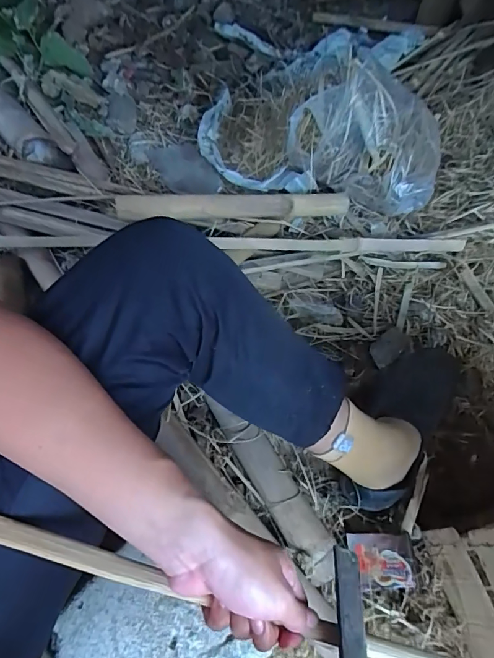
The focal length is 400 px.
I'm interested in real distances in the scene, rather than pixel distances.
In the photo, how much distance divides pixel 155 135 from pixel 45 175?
32.1 centimetres

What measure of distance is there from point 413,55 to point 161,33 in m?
0.703

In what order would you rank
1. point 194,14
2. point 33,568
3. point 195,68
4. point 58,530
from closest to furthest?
point 58,530, point 33,568, point 195,68, point 194,14

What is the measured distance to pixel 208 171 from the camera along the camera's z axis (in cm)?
88.8

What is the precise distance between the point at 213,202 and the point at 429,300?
17.68 inches

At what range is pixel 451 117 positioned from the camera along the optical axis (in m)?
0.972

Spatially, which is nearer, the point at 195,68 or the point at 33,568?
the point at 33,568

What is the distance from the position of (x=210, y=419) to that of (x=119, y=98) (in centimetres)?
84.9

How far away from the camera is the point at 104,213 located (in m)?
0.746

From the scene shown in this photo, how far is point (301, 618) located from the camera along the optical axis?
0.305 metres

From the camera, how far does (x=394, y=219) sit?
2.691 ft

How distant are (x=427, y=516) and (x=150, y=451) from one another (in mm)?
488

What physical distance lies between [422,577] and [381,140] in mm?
693

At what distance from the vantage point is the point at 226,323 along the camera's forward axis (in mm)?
399

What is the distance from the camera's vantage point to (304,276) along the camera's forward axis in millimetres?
747

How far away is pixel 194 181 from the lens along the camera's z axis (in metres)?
0.890

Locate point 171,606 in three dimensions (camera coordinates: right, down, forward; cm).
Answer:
(-7.9, 29.3, 42.2)

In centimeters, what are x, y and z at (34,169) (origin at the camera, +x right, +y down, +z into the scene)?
(-39.2, -29.4, 73.9)

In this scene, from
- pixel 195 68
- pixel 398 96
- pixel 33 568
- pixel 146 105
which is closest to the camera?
pixel 33 568

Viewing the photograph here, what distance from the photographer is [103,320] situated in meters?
0.321

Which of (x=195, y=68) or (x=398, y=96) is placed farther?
(x=195, y=68)

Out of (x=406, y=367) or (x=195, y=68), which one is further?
(x=195, y=68)

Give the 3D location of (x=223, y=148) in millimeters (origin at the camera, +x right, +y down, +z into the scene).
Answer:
(-55, -429, 953)
